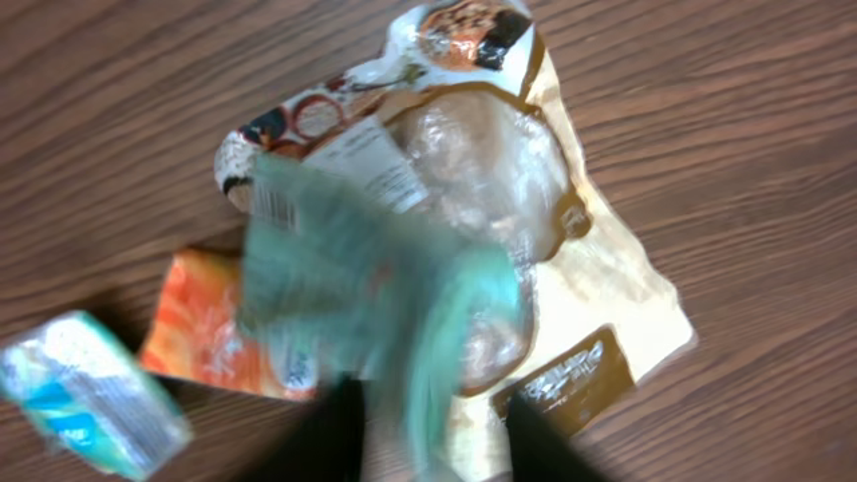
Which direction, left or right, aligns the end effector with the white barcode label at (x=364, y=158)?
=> Left.
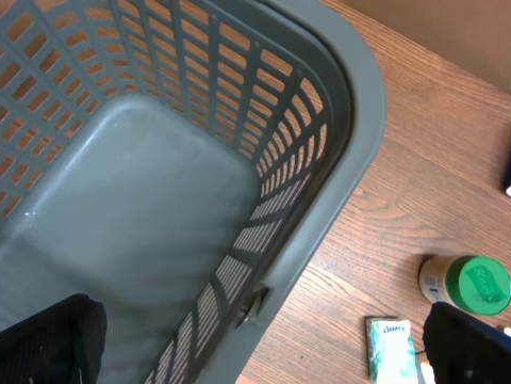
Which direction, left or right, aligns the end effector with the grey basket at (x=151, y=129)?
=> Left.
